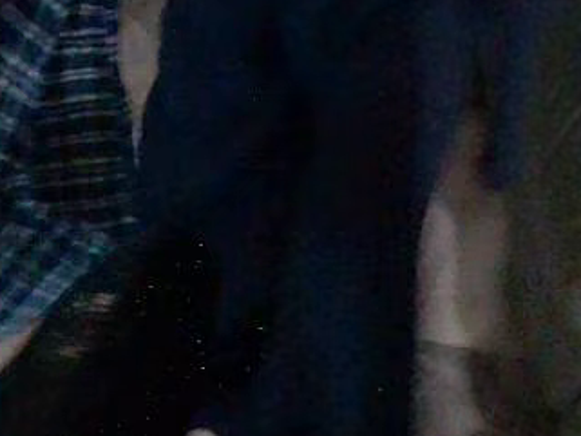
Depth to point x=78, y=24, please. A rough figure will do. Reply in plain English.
Along the camera's viewing axis, point x=78, y=24 is 35 centimeters out.
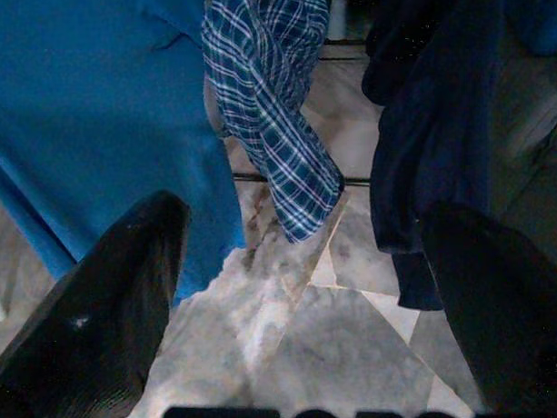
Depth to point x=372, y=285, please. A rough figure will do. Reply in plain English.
Along the camera's viewing axis, point x=372, y=285 is 85 centimeters out.
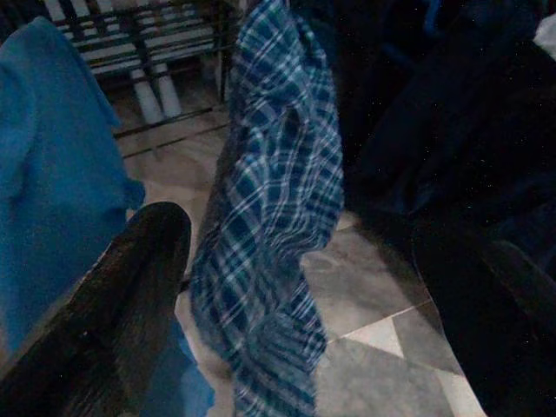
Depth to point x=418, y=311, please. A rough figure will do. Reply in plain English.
Along the camera's viewing axis, point x=418, y=311 is 90 centimeters out.
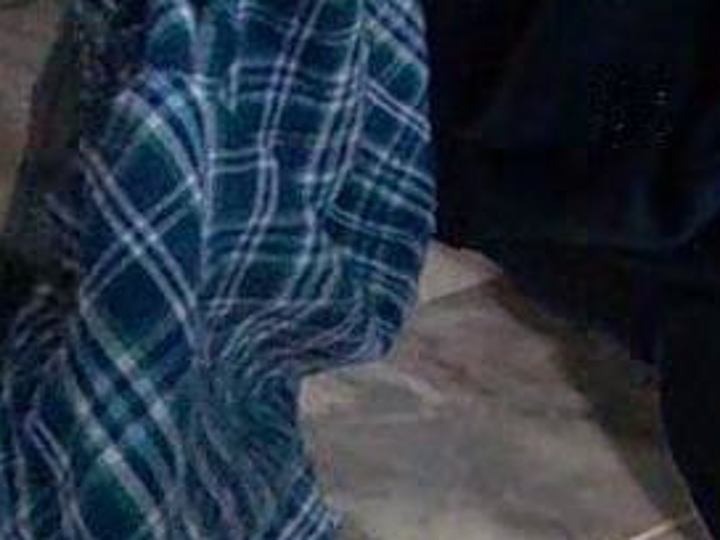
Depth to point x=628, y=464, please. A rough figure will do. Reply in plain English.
Along the camera's viewing axis, point x=628, y=464 is 97 centimeters out.
